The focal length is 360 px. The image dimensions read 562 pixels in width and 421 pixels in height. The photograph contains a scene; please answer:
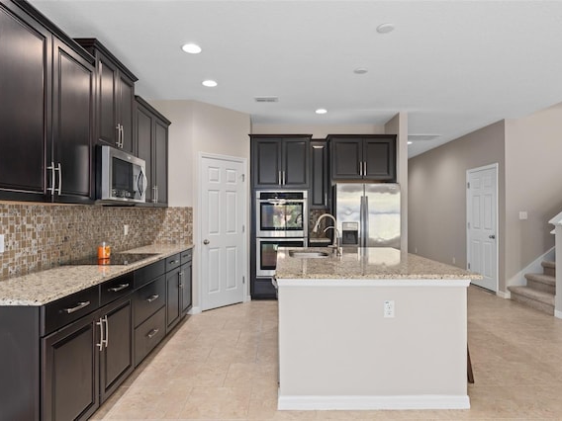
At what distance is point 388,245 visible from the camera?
16.3 feet

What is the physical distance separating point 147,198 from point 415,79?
314cm

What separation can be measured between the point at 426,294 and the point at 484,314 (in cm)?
280

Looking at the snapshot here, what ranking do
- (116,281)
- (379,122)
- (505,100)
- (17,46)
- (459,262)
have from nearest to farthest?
(17,46) → (116,281) → (505,100) → (379,122) → (459,262)

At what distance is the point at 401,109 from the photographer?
4977mm

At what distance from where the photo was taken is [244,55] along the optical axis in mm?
3287

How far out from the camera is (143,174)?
3.50m

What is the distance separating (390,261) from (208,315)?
103 inches

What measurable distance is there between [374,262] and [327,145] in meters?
3.06

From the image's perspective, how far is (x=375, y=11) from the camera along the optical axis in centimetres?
254

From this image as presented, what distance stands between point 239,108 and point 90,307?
3.49 metres

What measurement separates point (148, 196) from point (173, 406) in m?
2.27

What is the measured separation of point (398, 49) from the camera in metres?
3.13

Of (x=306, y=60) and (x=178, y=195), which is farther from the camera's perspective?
(x=178, y=195)

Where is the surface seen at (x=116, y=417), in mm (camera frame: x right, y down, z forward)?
(-1040, 1309, 2275)

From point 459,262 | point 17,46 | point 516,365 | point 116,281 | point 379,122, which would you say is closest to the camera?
point 17,46

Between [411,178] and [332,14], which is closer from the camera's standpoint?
[332,14]

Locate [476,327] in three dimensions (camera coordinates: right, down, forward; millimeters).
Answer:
(2181, 1309, 4019)

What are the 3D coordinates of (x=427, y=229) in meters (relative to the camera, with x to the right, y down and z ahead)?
(3.41, 0.45, 8.36)

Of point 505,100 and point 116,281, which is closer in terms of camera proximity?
point 116,281

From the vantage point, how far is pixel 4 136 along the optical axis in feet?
5.98

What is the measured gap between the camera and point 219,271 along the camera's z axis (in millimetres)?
4840

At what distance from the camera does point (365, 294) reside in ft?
7.80
